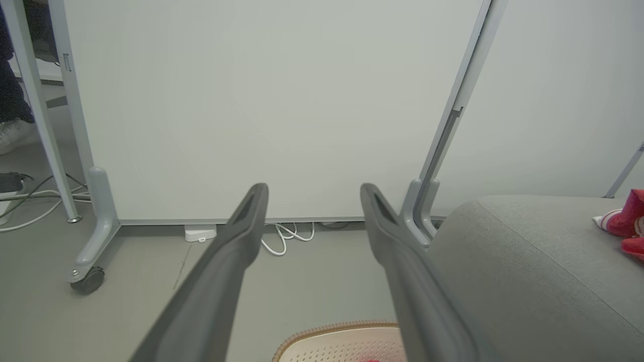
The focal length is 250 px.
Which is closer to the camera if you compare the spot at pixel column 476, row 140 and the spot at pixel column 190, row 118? The spot at pixel column 190, row 118
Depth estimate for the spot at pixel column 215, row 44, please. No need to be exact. 22 inches
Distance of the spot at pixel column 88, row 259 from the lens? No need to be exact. 22 inches
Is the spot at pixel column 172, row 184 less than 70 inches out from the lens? Yes
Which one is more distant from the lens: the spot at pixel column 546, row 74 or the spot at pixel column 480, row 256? The spot at pixel column 546, row 74
